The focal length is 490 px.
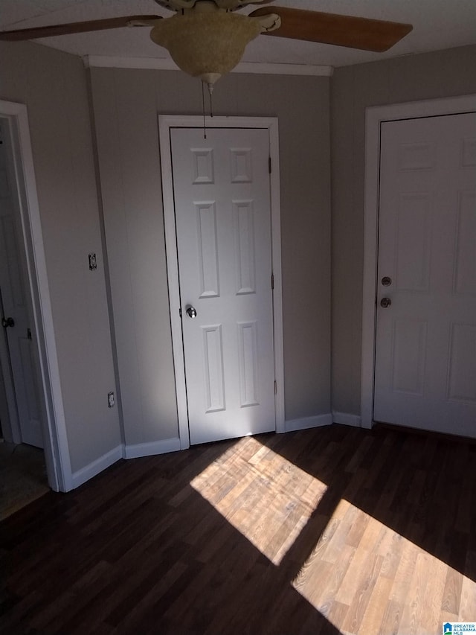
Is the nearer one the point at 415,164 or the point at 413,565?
the point at 413,565

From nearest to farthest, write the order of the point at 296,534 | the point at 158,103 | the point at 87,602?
the point at 87,602, the point at 296,534, the point at 158,103

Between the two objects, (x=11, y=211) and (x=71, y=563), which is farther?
(x=11, y=211)

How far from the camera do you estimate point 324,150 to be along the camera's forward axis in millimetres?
3146

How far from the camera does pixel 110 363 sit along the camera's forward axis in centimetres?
300

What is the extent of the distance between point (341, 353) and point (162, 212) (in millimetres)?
1539

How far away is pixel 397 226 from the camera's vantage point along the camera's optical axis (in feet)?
10.2

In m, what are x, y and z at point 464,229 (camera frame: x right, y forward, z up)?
(1.34, 2.94, 0.52)

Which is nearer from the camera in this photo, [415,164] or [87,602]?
[87,602]

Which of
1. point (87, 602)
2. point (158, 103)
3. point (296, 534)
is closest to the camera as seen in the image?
point (87, 602)

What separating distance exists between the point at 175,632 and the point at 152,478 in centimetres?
112

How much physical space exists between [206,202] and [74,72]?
3.21 ft

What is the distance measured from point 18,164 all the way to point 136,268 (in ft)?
2.73

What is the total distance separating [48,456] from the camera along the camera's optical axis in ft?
9.04

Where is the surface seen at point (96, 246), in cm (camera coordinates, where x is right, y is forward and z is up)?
(-81, 284, 41)

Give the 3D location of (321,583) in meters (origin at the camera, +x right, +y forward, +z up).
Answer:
(0.35, 2.07, -1.11)

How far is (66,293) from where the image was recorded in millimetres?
2678

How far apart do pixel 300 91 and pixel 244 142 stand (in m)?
0.48

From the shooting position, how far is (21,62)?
7.76ft

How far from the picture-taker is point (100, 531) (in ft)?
8.06

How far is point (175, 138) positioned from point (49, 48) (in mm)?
765

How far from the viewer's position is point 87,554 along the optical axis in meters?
2.29

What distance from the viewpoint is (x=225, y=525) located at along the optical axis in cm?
246
